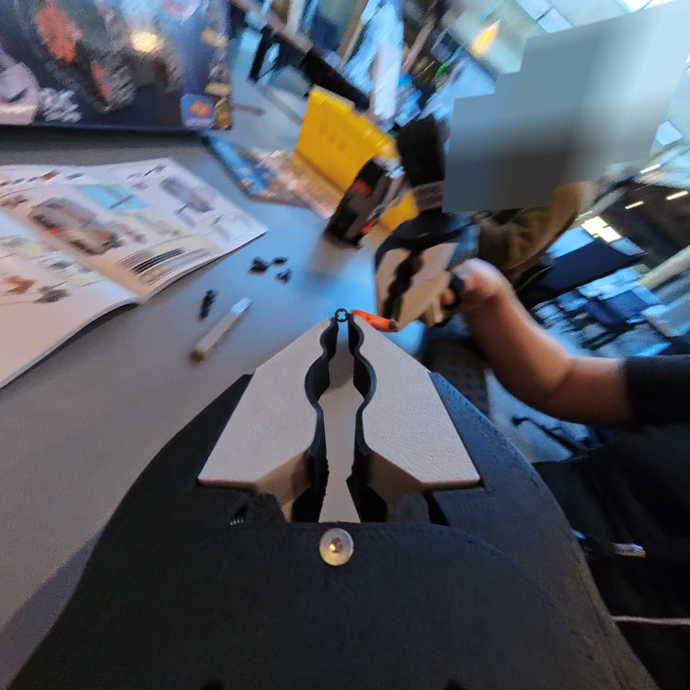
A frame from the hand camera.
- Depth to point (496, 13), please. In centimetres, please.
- 466.2 cm
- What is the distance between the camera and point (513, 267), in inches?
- 42.1 in
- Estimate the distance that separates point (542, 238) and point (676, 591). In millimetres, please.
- 1056 mm
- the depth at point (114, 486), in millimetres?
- 130 mm
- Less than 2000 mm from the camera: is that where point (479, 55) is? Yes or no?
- no
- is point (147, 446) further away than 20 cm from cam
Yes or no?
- no
